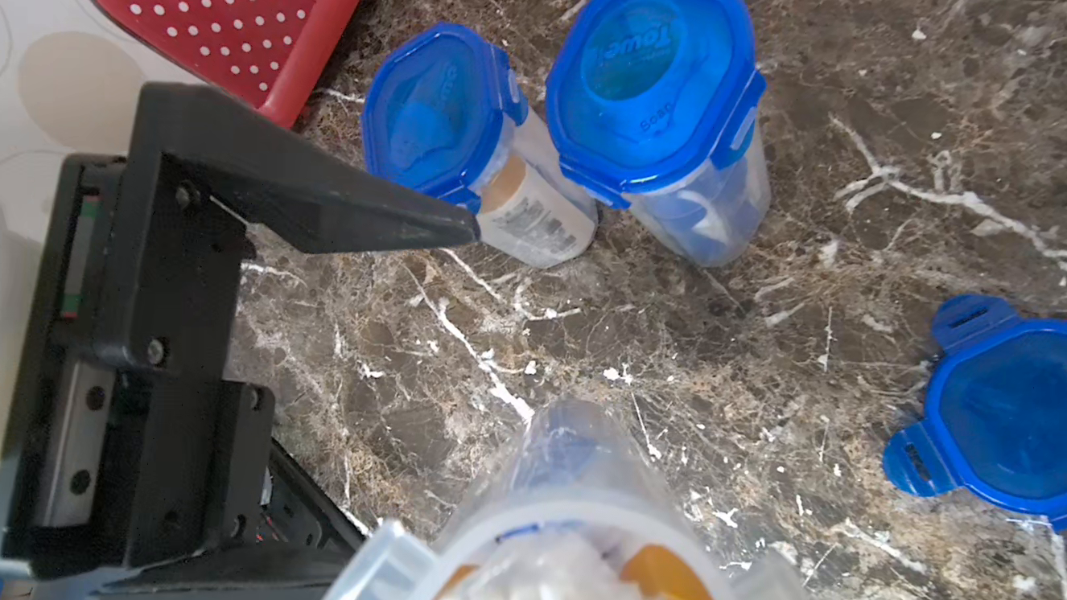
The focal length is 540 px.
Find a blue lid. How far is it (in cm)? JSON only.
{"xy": [657, 84], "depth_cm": 21.1}
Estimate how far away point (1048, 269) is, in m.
0.272
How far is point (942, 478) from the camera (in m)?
0.270
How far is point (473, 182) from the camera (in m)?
0.256
